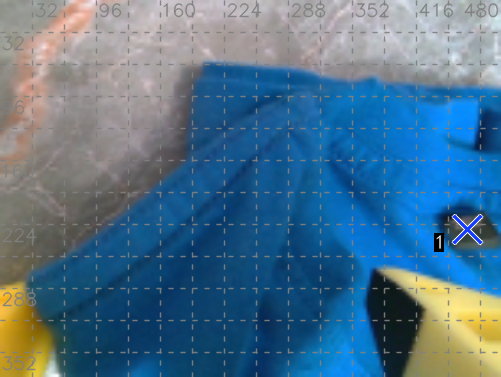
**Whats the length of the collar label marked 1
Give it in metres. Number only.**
0.018

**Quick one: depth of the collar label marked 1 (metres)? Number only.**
0.125

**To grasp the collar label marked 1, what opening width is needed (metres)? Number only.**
0.011

